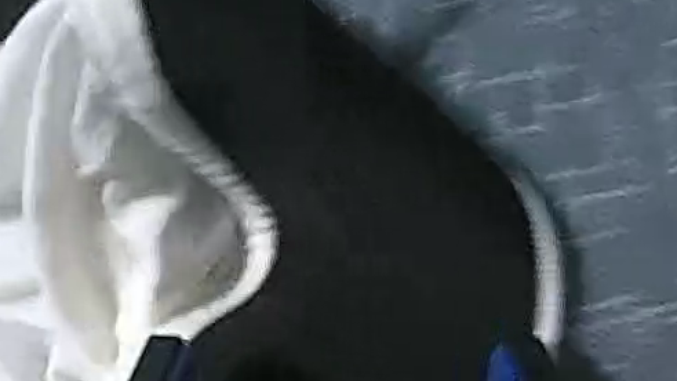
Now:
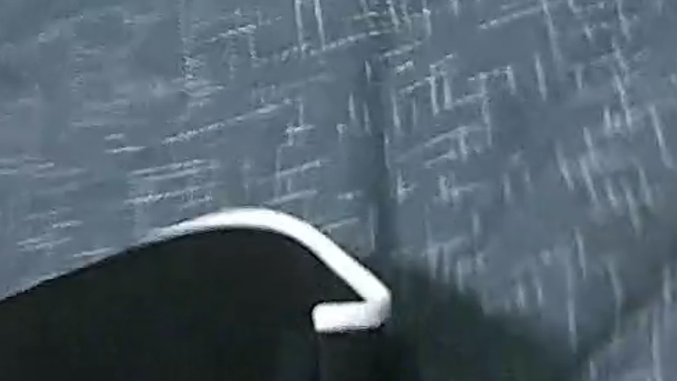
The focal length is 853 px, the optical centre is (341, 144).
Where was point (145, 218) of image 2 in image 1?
out of view
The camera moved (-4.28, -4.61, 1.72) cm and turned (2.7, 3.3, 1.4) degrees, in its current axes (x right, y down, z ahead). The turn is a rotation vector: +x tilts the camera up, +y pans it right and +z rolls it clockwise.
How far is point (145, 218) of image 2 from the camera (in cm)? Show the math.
Match in image 1: out of view, so can't triangulate
Depth by eye ≈ 19.7 cm
